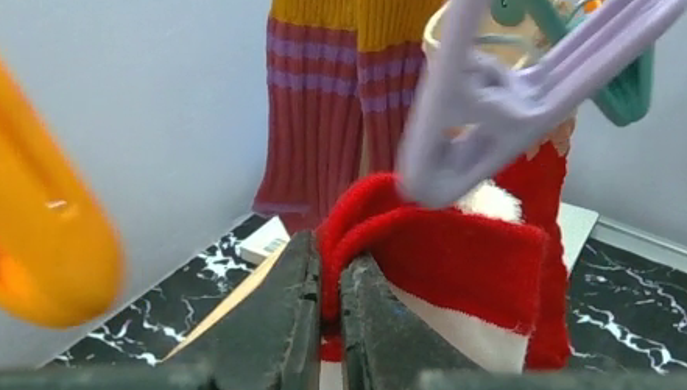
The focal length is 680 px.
depth of the surface at <620, 245>	0.687 m
the surface at <521, 275> vs the surface at <145, 175> closest	the surface at <521, 275>
depth at the surface at <80, 89>	0.573 m
camera-to-surface at <242, 203> distance	0.768 m
Euclidean distance the surface at <123, 38> to the surface at <145, 175>	0.135 m
